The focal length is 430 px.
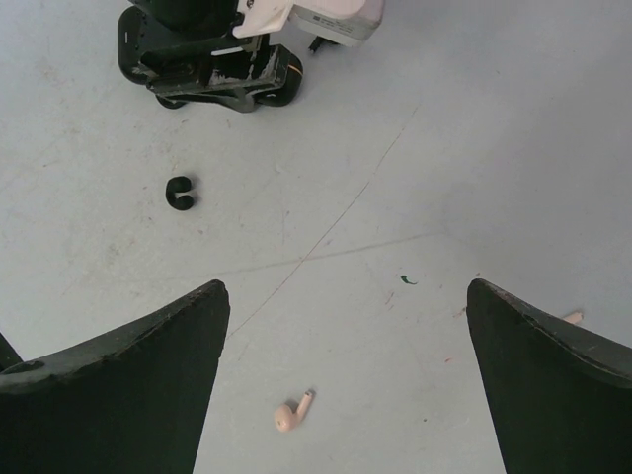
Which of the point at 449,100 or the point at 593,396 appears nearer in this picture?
the point at 593,396

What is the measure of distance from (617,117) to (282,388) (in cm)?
32.1

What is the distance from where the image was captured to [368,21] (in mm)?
209

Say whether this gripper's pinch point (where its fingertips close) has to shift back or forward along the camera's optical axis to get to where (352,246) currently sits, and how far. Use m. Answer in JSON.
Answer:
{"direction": "forward", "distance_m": 0.169}

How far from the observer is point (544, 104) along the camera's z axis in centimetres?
31.2

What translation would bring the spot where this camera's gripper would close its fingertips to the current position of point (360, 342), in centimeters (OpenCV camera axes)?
(2.2, 5.8, 15.7)

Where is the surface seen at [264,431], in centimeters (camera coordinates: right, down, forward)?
(-3.7, 13.9, 30.7)

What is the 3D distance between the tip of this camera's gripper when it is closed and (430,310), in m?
0.17

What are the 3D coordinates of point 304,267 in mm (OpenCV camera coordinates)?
(-8, 23, 321)

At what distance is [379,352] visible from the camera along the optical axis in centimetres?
30.3

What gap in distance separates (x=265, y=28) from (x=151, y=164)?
17.8 cm

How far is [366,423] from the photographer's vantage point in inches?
11.67

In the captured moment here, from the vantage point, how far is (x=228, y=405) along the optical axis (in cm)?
31.3

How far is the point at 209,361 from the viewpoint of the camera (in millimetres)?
133

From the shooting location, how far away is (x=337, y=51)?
0.34 m

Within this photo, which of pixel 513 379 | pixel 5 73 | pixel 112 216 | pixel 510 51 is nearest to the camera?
pixel 513 379

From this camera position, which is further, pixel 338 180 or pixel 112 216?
pixel 112 216

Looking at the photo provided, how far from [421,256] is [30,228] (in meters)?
0.31

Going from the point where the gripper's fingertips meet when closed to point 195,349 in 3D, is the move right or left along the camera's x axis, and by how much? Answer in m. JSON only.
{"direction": "left", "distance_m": 0.044}

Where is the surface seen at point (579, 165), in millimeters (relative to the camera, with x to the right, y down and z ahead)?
(196, -53, 301)

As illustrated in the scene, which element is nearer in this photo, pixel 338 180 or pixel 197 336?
pixel 197 336

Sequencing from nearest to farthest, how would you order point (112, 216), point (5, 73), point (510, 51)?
point (510, 51) → point (112, 216) → point (5, 73)

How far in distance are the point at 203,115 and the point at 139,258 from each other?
12.5cm

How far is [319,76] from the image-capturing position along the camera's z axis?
34.3cm

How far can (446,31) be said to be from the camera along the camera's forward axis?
13.11 inches

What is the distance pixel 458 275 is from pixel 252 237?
0.16 meters

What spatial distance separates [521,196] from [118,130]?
325 millimetres
